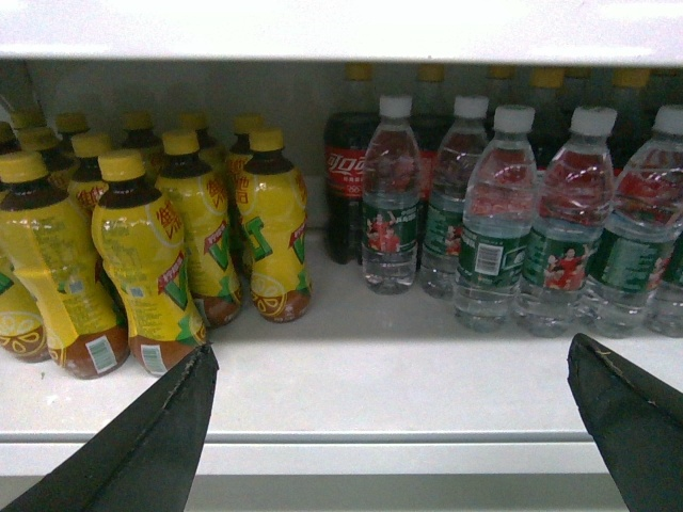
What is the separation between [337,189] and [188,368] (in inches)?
17.26

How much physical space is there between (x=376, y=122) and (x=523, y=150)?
0.172 metres

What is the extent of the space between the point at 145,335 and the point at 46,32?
0.243 metres

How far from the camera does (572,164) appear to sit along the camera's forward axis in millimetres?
364

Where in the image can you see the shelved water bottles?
(503, 224)

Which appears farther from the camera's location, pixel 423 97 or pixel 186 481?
pixel 423 97

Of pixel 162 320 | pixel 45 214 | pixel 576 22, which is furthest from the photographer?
pixel 162 320

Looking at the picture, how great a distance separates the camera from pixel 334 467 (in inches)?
13.54

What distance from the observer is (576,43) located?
192 mm

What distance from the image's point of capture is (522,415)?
360mm

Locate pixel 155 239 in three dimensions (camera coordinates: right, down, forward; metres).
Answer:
(-0.149, -0.021, 0.325)

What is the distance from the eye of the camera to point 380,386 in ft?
1.278

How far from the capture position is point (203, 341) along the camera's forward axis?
1.320ft

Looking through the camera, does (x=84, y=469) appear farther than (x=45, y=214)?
No

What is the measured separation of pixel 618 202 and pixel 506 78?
19.7cm

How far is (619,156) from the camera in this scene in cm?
39.3

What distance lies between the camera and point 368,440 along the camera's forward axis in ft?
1.140

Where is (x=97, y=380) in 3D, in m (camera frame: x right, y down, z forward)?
(-0.235, 0.106, 0.393)
